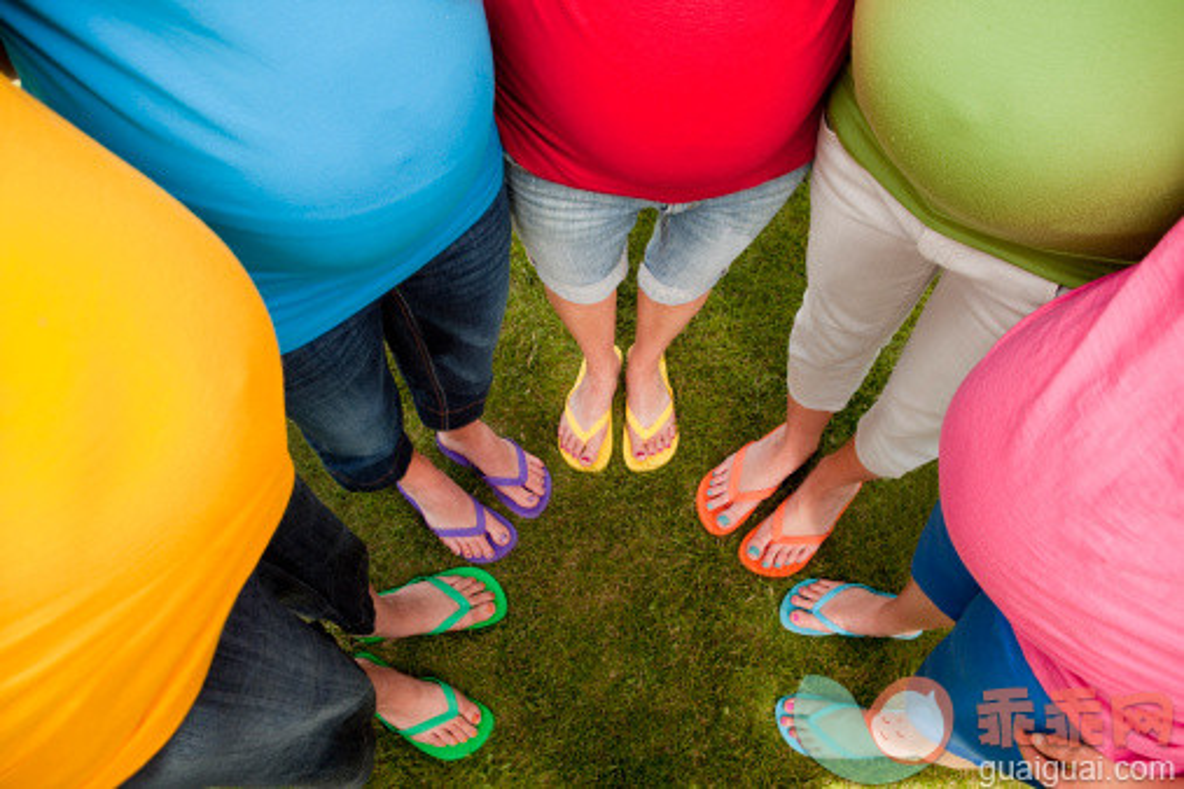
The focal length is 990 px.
does the spot at pixel column 846, row 566 exceed 2.8m in distance from the camera
=> No
What's the camera depth reading for the rolled jean cuff at column 592, row 288 (m)? Just the number.
=> 1.33
what depth is the orange flip flop at column 785, row 542 at
(in m) Just the number.
=> 1.64
